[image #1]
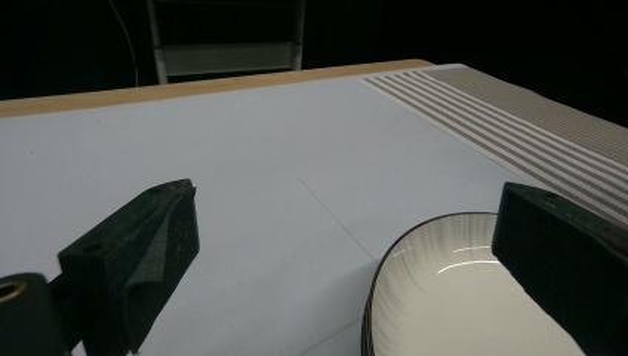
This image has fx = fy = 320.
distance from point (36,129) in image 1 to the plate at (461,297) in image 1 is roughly 401 mm
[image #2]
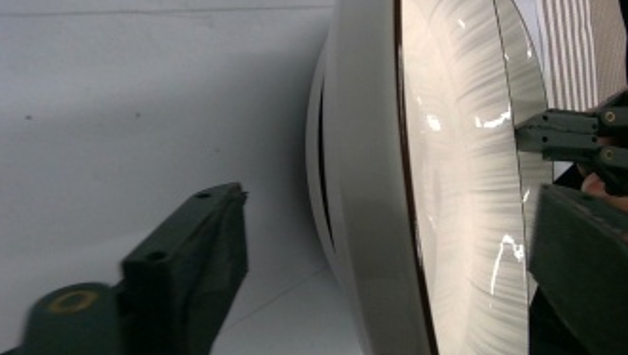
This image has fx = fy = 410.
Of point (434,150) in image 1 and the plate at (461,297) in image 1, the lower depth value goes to the plate at (461,297) in image 1.
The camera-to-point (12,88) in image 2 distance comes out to 105 mm.
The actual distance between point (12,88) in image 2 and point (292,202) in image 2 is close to 89 mm.
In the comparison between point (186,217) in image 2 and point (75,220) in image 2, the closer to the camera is point (186,217) in image 2.
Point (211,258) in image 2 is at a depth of 81 mm.
